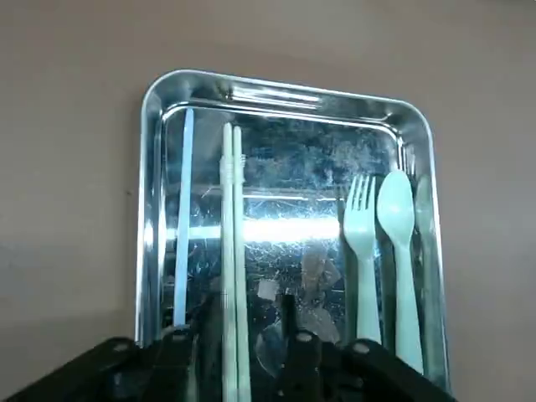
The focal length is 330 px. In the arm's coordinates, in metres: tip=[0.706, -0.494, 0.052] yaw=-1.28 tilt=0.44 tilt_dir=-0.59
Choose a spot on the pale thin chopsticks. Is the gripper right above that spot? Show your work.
Pale thin chopsticks: pixel (232, 250)
Spot straight below the gripper: (231, 298)
Error right in the image ~ -0.001 m
Error up in the image ~ 0.029 m
Image right, in the arm's axes = (cos(yaw), sin(yaw)) = (cos(-1.28), sin(-1.28)) = (0.287, -0.958)
Image up, in the arm's axes = (-sin(yaw), cos(yaw)) = (0.958, 0.287)
Move = error right * image right + error up * image up = -0.001 * (0.287, -0.958) + 0.029 * (0.958, 0.287) = (0.027, 0.009) m
Target = tip + move = (0.706, -0.494) + (0.027, 0.009) = (0.733, -0.485) m
Distance to move = sqrt(0.027**2 + 0.009**2) = 0.028 m
Lined up (within 0.02 m)? 0.028 >= 0.02, so no
